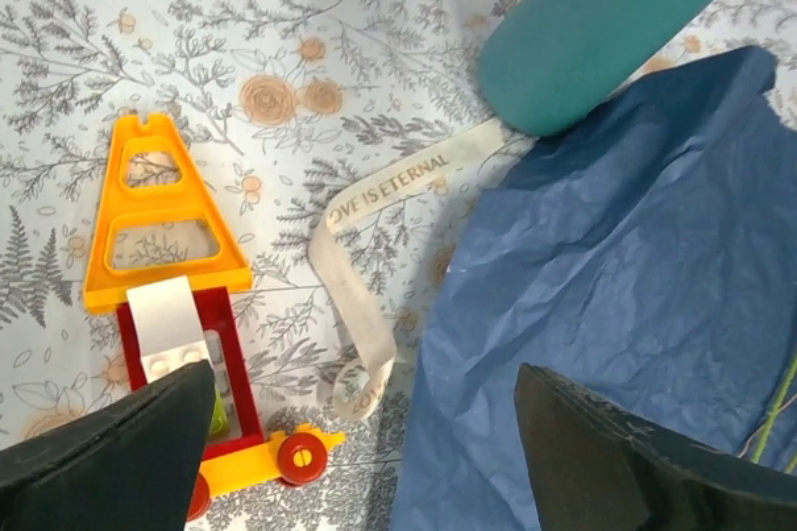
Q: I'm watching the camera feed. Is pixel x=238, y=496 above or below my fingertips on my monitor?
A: below
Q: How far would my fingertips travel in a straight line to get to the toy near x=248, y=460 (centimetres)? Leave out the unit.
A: 18.5
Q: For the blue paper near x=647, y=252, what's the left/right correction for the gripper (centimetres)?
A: right 21.3
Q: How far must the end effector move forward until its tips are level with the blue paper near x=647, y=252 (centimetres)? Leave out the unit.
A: 23.0
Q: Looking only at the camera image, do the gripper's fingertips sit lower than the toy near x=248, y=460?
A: no
